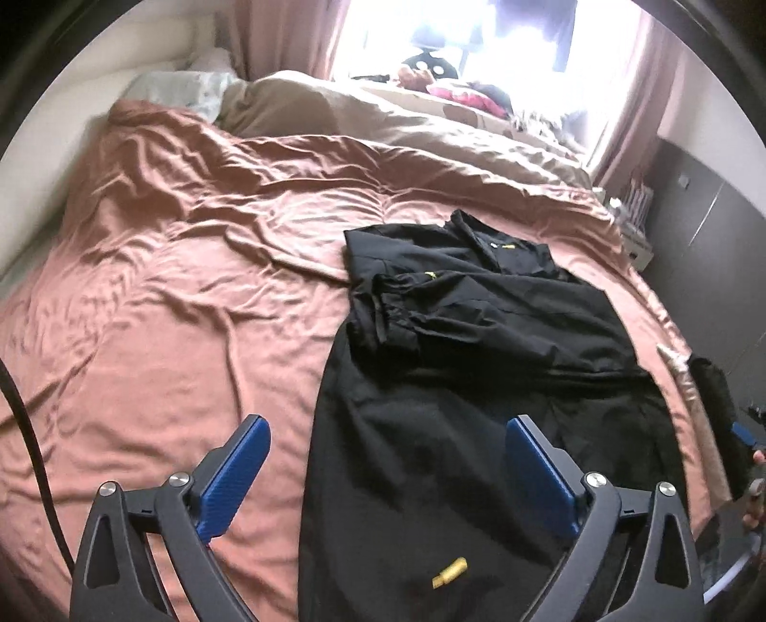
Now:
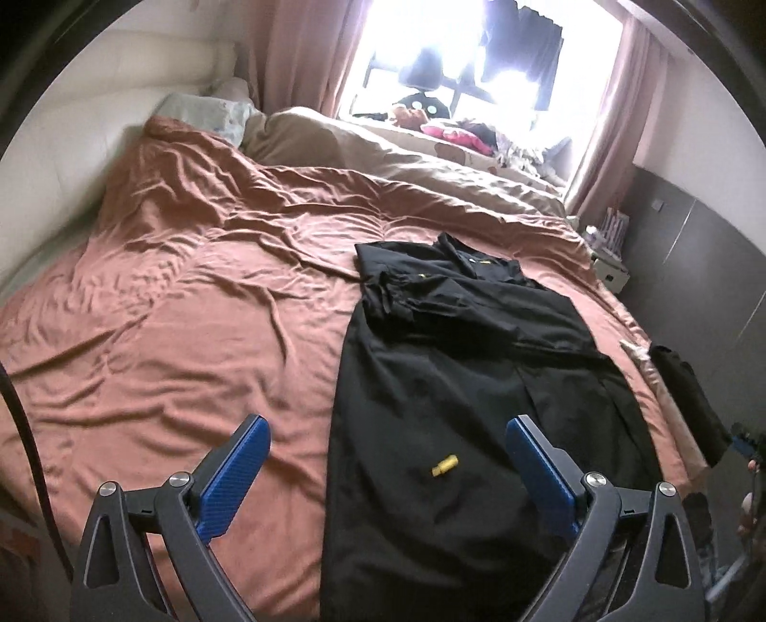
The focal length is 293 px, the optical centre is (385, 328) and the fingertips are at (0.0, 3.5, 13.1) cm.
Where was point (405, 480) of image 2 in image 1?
[397, 598]
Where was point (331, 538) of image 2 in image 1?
out of view
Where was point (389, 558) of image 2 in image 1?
out of view
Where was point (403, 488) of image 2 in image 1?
[393, 608]
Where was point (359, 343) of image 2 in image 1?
[338, 397]
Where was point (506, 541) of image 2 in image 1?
out of view
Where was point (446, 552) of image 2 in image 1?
out of view
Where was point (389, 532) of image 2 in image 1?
out of view
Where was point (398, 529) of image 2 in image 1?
out of view
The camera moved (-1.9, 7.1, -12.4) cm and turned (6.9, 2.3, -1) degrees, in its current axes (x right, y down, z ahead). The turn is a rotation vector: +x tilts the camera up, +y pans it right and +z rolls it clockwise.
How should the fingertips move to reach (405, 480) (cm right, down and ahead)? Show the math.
In image 1: (397, 598)
Lens distortion: too large to triangulate
Estimated depth ≈ 24.5 cm
Right of the camera ≈ 1.9 cm
Down from the camera ≈ 14.1 cm
From the fingertips = (right, down, depth) − fingertips = (1.9, 14.1, 24.5) − (0.0, 3.5, 13.1) = (1.9, 10.6, 11.4) cm
Would closing now pinch that exact spot? no
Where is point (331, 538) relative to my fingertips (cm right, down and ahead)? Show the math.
In image 1: out of view, so can't triangulate
Estimated depth ≈ 19.3 cm
Right of the camera ≈ -4.4 cm
Down from the camera ≈ 17.3 cm
From the fingertips = (right, down, depth) − fingertips = (-4.4, 17.3, 19.3) − (0.0, 3.5, 13.1) = (-4.4, 13.8, 6.2) cm
Would closing now pinch that exact spot? no
